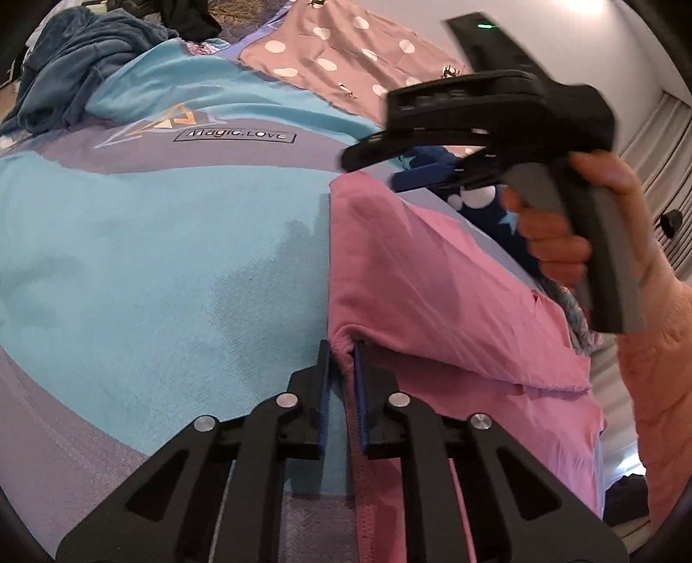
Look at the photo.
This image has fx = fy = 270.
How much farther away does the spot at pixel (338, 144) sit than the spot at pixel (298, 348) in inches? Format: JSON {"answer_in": 8.3}
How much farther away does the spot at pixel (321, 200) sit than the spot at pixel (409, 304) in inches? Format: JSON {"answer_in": 2.4}
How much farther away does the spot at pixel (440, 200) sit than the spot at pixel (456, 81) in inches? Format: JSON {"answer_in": 10.6}
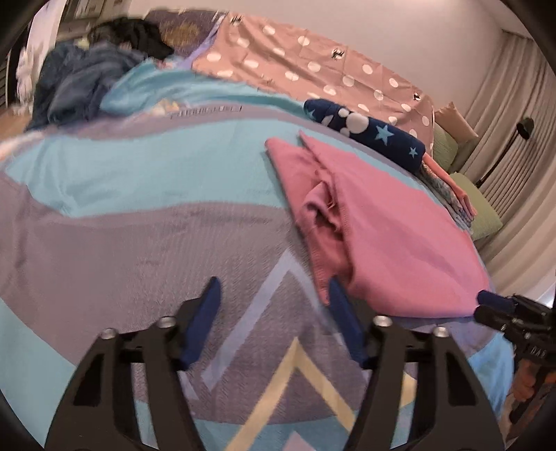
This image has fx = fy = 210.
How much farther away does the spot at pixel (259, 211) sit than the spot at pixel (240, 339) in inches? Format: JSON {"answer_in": 3.0}
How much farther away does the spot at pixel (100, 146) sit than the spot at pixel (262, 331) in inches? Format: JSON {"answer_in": 8.3}
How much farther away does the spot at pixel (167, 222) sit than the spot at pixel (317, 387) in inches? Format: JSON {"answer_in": 3.2}
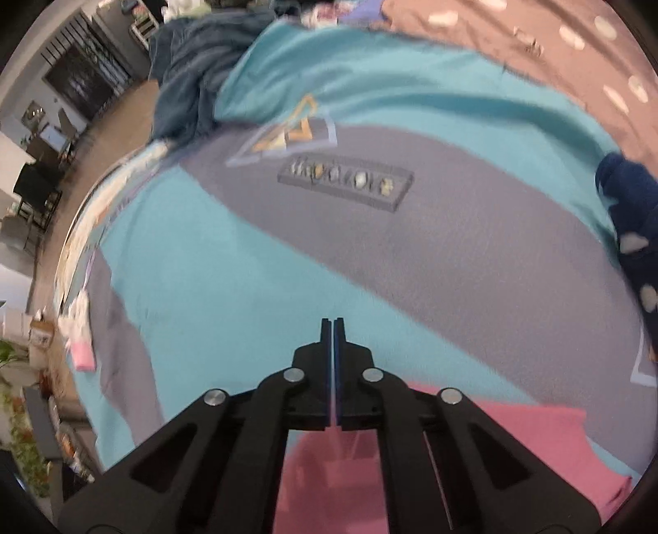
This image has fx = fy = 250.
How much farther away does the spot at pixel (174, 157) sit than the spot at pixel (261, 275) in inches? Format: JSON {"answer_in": 9.2}
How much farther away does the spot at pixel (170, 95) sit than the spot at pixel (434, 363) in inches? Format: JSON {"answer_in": 9.5}
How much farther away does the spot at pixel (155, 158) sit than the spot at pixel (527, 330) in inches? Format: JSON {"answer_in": 14.5}
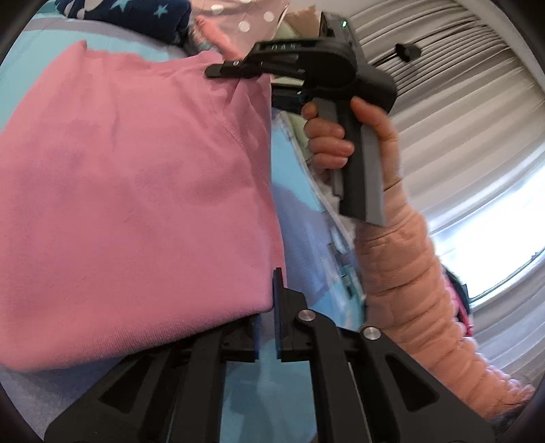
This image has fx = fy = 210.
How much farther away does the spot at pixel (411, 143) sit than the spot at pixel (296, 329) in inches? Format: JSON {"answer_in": 35.0}
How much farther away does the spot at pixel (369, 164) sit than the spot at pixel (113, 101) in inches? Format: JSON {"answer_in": 2.7}
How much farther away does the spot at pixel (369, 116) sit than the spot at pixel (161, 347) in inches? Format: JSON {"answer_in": 3.8}
